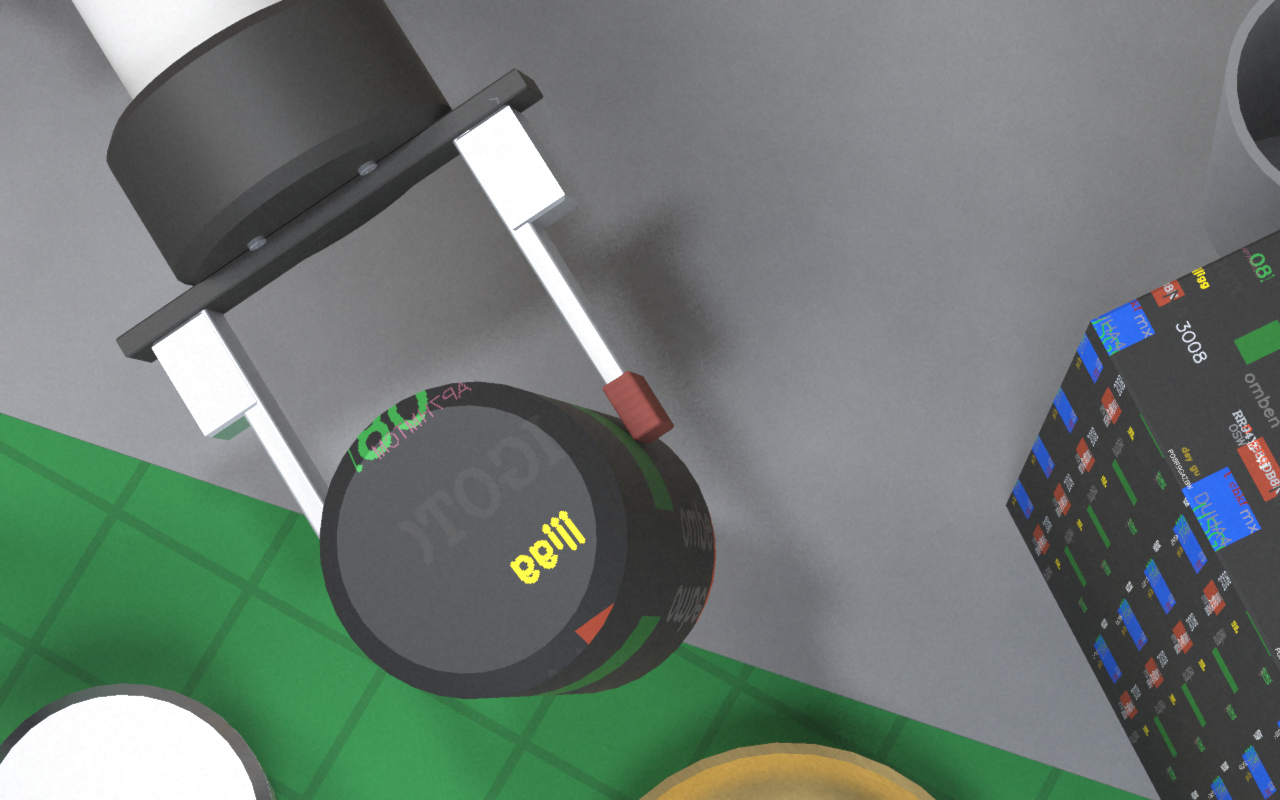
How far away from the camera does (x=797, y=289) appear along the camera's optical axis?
111.1 centimetres

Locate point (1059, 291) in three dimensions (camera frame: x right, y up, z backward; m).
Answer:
(0.123, 0.032, -1.111)

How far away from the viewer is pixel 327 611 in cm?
108.9

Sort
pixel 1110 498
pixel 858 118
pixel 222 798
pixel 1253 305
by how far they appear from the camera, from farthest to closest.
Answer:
pixel 858 118, pixel 222 798, pixel 1110 498, pixel 1253 305

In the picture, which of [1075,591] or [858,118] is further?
[858,118]

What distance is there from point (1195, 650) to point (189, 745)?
0.282 metres

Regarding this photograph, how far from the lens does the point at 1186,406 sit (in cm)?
89.0

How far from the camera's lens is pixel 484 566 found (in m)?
0.876

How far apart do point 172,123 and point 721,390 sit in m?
0.232

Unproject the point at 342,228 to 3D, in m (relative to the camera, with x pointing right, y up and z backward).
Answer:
(-0.076, 0.044, -0.964)

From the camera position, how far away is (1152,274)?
111.3 cm

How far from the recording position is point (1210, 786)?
1004 millimetres

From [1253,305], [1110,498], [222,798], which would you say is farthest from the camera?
[222,798]

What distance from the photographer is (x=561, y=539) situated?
0.873m

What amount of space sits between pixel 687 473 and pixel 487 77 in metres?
0.195

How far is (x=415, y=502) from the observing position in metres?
0.881

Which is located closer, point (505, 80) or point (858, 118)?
point (505, 80)

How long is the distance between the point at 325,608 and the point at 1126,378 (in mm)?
292

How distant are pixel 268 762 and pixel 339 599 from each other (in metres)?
0.203

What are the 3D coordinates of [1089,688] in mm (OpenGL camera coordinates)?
(129, -83, -1083)

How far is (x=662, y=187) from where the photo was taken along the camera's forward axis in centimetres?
111.8

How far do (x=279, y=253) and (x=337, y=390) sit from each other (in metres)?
0.154
